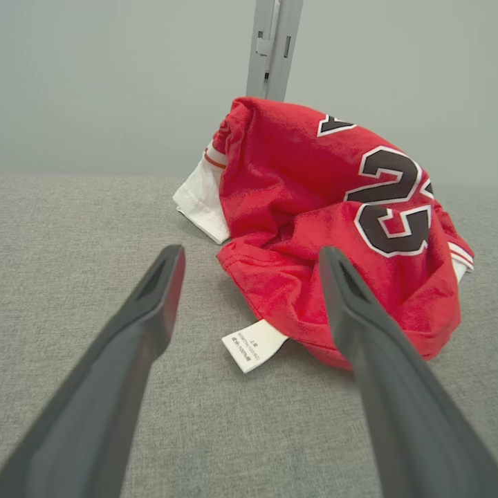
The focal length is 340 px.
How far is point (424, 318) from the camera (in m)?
0.20
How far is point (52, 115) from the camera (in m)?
0.60
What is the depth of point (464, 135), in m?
0.77
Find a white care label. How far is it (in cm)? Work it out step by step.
Position in the image: (252, 344)
Endpoints: (232, 357), (275, 328)
Size in the image = √((275 - 232)² + (357 - 328)²) = 52 px
True size ≈ 3.1 cm
Depth = focal length × true size / size in the image = 340 × 3.1 / 52 = 20.3 cm
